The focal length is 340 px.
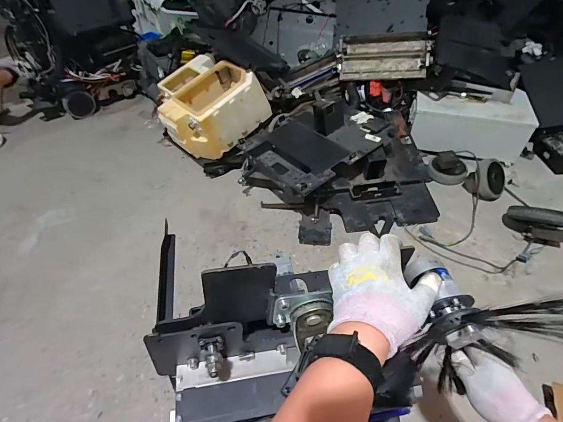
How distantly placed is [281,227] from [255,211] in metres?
0.14

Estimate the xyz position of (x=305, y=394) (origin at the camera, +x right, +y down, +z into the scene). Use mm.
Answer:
(20, 149, 274)

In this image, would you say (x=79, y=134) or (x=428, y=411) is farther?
(x=79, y=134)

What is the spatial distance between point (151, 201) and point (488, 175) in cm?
123.1

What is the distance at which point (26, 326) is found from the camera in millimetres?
1053

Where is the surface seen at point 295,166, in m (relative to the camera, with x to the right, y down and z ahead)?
(0.052, -0.163, 1.236)

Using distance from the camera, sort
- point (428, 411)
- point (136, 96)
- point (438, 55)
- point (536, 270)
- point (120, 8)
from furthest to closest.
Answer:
point (136, 96), point (120, 8), point (438, 55), point (536, 270), point (428, 411)

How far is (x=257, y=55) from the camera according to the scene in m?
1.66

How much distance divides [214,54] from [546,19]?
1.47 m

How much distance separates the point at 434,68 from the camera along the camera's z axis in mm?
1391

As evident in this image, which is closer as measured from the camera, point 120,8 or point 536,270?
point 536,270

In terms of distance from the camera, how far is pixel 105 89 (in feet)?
5.92

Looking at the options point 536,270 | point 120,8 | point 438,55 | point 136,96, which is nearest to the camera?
point 536,270

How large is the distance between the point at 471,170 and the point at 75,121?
6.451 feet

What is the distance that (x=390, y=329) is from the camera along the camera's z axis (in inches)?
12.43

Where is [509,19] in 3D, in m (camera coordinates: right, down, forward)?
(0.990, -0.833, 1.464)

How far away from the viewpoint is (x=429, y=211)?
1180mm

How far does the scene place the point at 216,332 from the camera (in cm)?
43.3

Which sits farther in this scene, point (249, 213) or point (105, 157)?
point (105, 157)

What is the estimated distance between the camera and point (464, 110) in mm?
1321

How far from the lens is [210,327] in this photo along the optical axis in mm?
430

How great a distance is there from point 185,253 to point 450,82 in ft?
4.04

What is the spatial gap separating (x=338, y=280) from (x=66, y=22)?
5.816 ft
